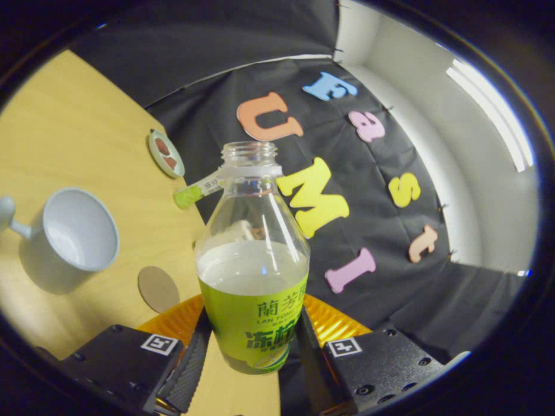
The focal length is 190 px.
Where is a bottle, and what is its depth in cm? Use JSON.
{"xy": [251, 248], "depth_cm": 8.7}
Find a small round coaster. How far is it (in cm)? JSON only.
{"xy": [159, 291], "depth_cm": 28.3}
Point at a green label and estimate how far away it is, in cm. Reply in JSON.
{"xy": [254, 320], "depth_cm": 8.7}
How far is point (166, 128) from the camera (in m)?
0.770
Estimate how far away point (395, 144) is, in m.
0.803
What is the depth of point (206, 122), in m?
0.761
